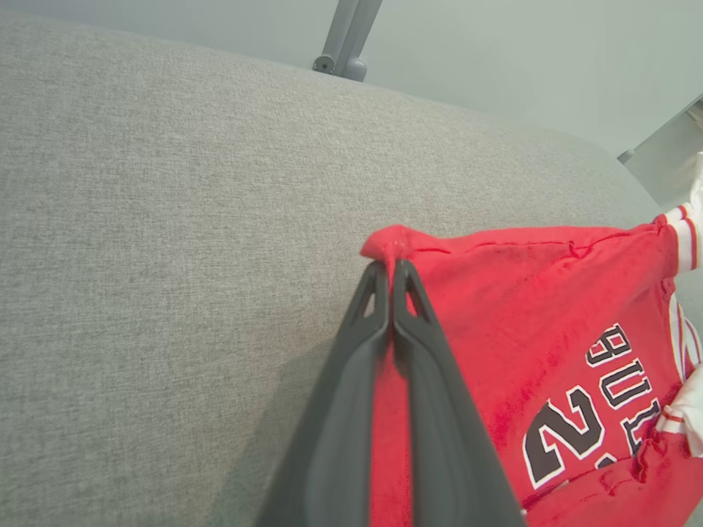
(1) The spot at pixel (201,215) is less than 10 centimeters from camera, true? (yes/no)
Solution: no
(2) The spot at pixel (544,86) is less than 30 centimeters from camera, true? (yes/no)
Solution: no
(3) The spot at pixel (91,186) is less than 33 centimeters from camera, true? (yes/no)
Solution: yes
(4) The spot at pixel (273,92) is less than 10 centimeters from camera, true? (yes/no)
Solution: no
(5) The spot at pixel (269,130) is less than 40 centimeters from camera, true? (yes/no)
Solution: yes
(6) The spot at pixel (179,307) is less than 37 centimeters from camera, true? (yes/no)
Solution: yes
